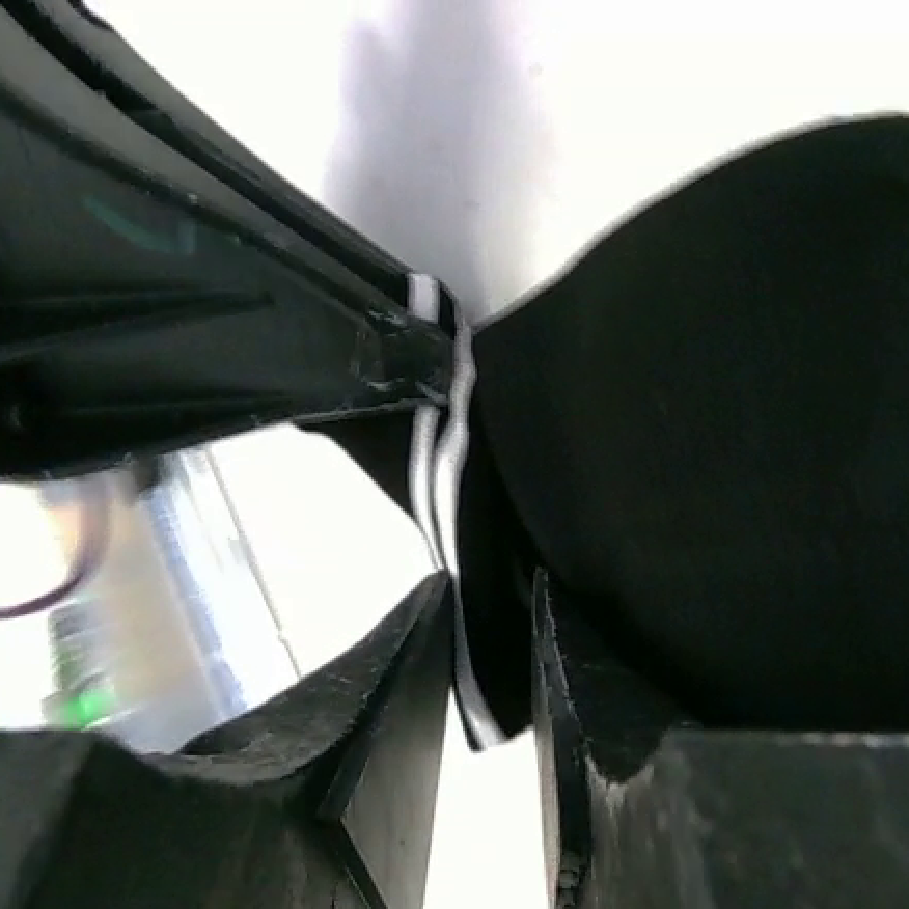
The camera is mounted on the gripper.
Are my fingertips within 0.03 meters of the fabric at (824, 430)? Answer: No
